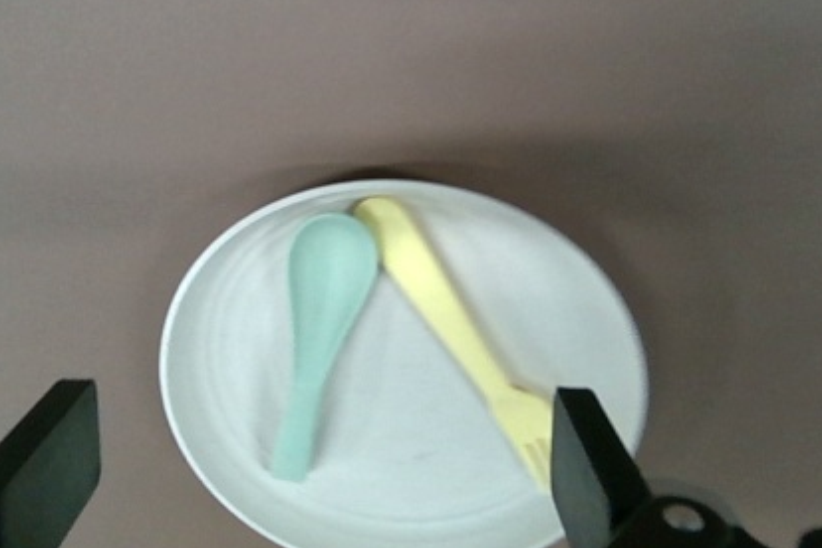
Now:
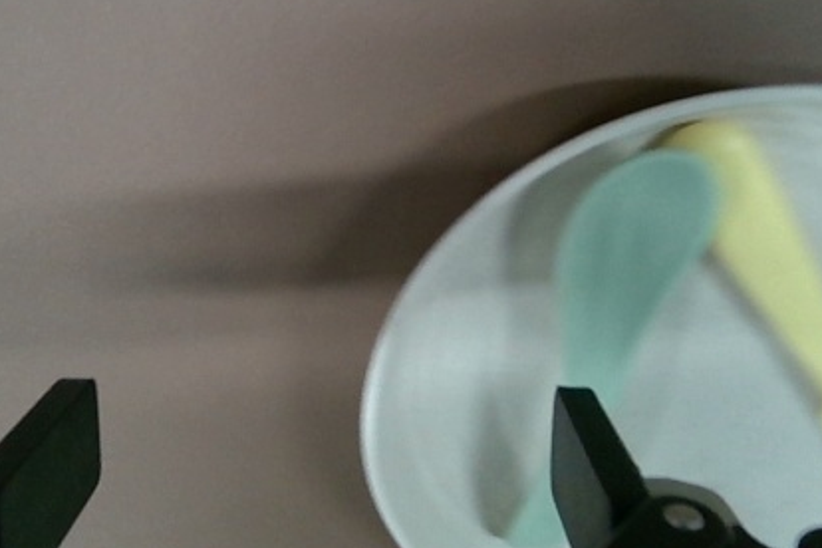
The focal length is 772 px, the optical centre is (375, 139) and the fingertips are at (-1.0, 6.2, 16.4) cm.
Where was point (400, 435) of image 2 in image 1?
[195, 386]
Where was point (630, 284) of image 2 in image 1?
[331, 297]
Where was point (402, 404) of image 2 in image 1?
[195, 361]
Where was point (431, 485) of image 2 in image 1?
[222, 427]
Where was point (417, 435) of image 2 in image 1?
[209, 388]
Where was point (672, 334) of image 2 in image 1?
[381, 339]
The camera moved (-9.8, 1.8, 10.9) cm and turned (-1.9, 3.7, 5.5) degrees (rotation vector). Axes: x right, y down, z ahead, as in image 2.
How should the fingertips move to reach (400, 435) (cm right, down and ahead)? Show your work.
Same point in image 1: (195, 386)
Lens distortion: small
Corrected for the turn = (195, 386) rotated by (1.9, -3.7, -5.5) degrees = (167, 380)
Parallax in x = 167 - 400 = -233 px
Pixels from centre = 167 - 375 = -208 px
Depth = (focal length · move right - pixels from centre · move ahead) / parallax = (772 · (-9.8) - (-208) · 10.9) / (-233) = (-7565.6 - (-2267.2)) / (-233) = -5298.4 / (-233) = 22.7 cm
Right of the camera = (x - centre x) · depth / focal length = (400 - 375) · 22.7 / 772 = 0.7 cm
Down from the camera = (y - centre y) · depth / focal length = (435 - 139) · 22.7 / 772 = 8.7 cm
Offset = (right, down, depth) - fingertips = (0.7, 8.7, 22.7) - (-1.0, 6.2, 16.4) = (1.7, 2.5, 6.3) cm
If I closed now, would that point be between the fingertips? no
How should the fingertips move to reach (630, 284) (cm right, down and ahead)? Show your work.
Same point in image 1: (331, 297)
Lens distortion: small
Corrected for the turn = (331, 297) rotated by (1.9, -3.7, -5.5) degrees = (295, 277)
Parallax in x = 295 - 630 = -335 px
Pixels from centre = 295 - 375 = -80 px
Depth = (focal length · move right - pixels from centre · move ahead) / parallax = (772 · (-9.8) - (-80) · 10.9) / (-335) = (-7565.6 - (-872)) / (-335) = -6693.6 / (-335) = 20.0 cm
Right of the camera = (x - centre x) · depth / focal length = (630 - 375) · 20.0 / 772 = 6.6 cm
Down from the camera = (y - centre y) · depth / focal length = (284 - 139) · 20.0 / 772 = 3.8 cm
Offset = (right, down, depth) - fingertips = (6.6, 3.8, 20.0) - (-1.0, 6.2, 16.4) = (7.6, -2.4, 3.6) cm
If I closed now, would that point be between the fingertips? no
